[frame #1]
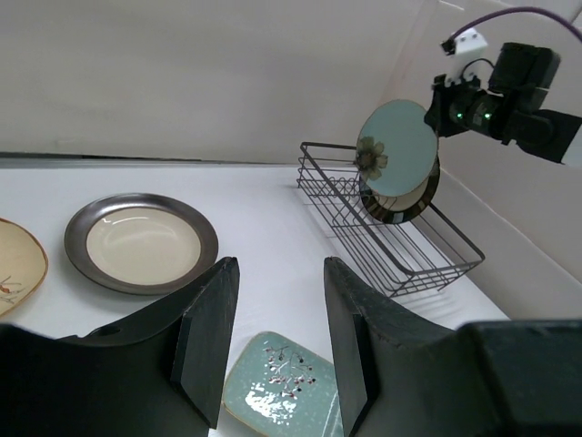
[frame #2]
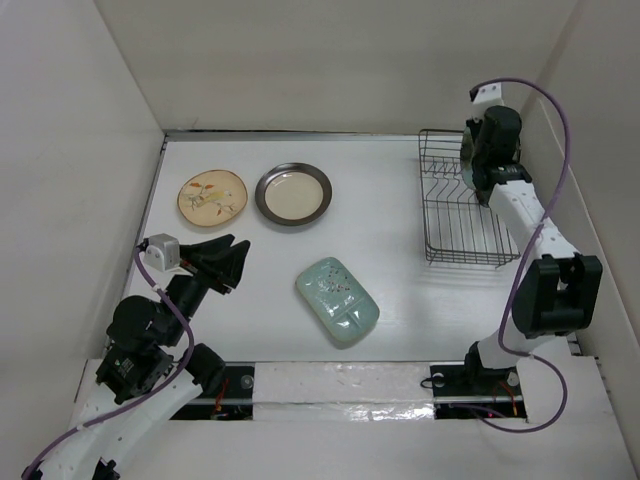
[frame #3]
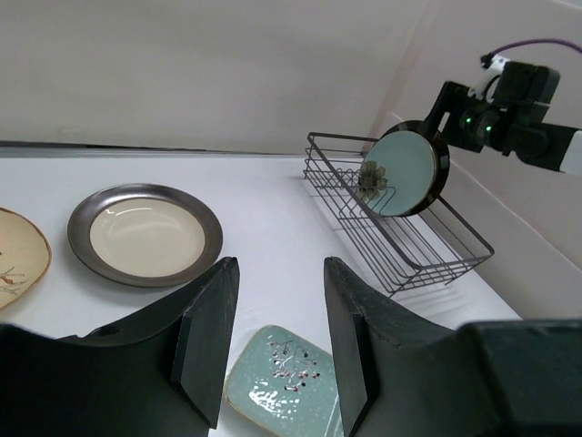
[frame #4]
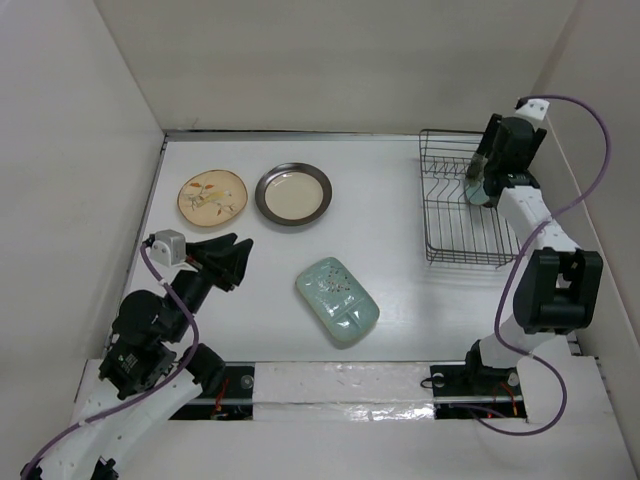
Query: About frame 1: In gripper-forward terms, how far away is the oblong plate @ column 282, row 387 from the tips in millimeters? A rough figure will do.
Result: 44 mm.
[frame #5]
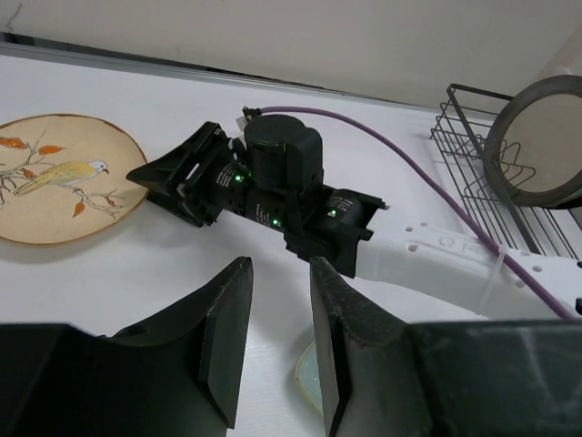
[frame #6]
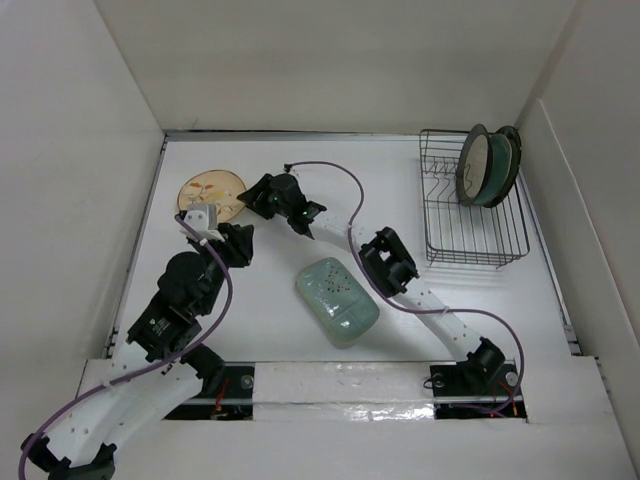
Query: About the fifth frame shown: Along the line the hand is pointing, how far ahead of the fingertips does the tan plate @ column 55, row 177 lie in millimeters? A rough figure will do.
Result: 229 mm.
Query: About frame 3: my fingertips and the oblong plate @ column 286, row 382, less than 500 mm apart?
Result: Yes.
